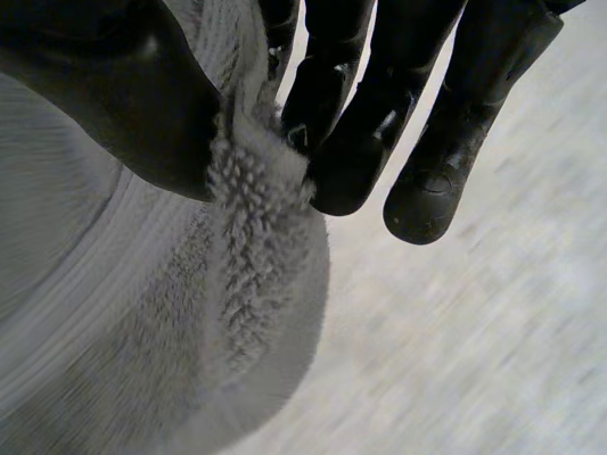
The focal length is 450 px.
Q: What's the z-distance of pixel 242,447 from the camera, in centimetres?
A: Somewhere near 48.7 cm.
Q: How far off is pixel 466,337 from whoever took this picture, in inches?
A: About 23.3 in from the camera.
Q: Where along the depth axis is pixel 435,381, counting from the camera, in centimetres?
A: Approximately 56.6 cm.
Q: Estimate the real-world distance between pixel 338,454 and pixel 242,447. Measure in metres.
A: ~0.113 m
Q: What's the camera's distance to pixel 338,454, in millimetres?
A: Its depth is about 511 mm.
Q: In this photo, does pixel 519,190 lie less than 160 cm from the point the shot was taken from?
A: yep
